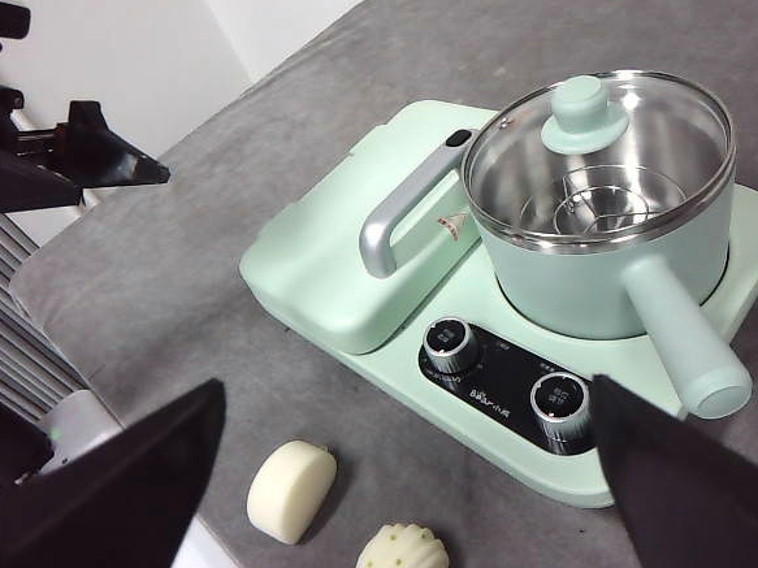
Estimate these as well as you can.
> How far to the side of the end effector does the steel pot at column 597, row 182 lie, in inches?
4.6 inches right
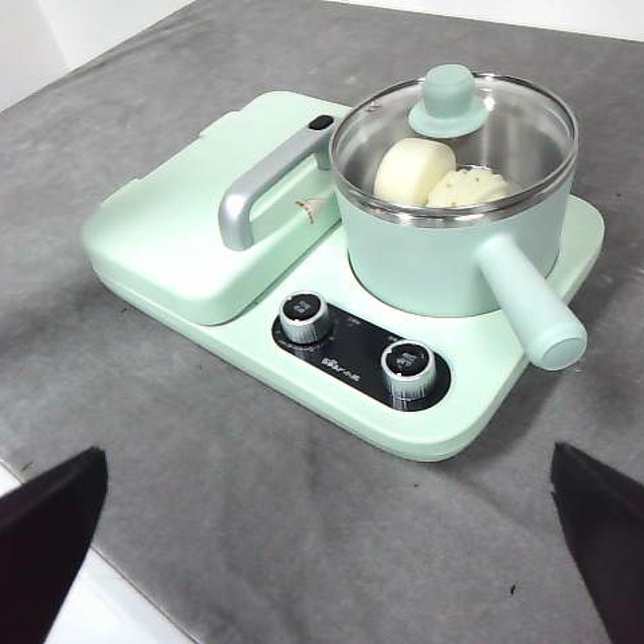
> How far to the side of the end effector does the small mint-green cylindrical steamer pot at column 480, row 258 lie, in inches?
3.5 inches right
